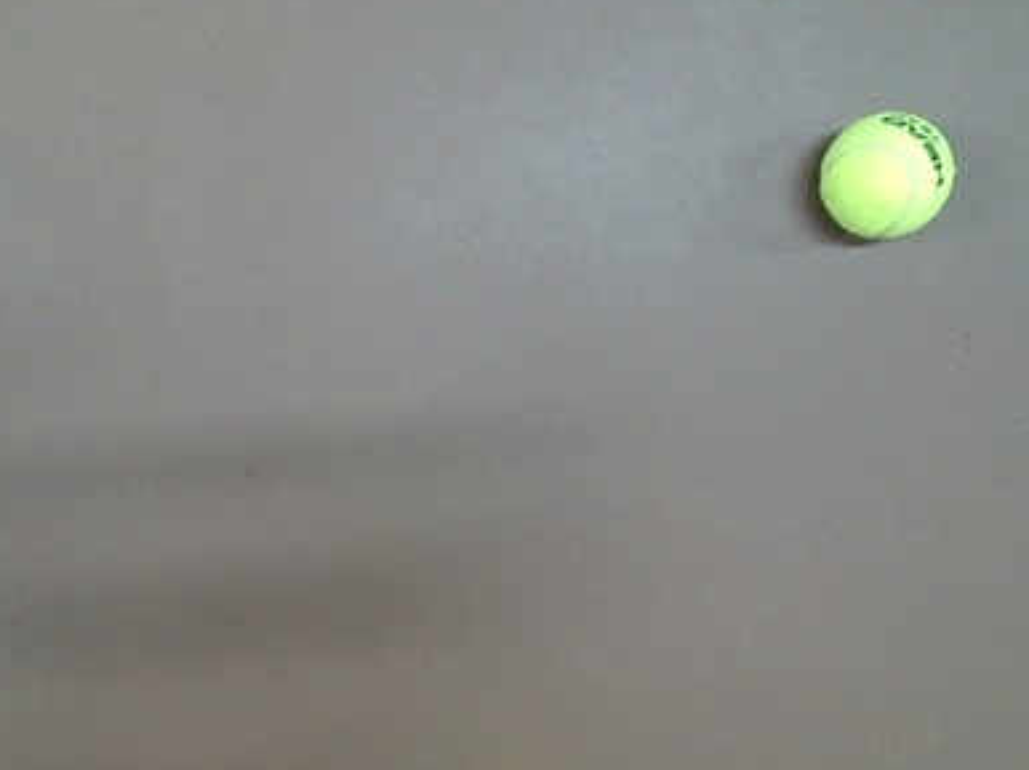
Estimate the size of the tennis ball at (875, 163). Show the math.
Physical size ≈ 6.6 cm
Edges: (843, 131), (932, 220)
Size in pixels = √((932 − 843)² + (220 − 131)²) = 126 px
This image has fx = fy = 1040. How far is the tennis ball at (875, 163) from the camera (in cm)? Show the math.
Distance from the camera = focal length × physical size / size in pixels = 1040 × 6.6 / 126 = 54.5 cm
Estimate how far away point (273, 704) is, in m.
0.671
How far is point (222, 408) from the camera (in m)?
0.642
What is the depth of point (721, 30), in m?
0.586
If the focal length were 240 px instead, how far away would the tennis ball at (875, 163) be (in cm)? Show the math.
Distance from the camera = focal length × physical size / size in pixels = 240 × 6.6 / 126 = 12.6 cm
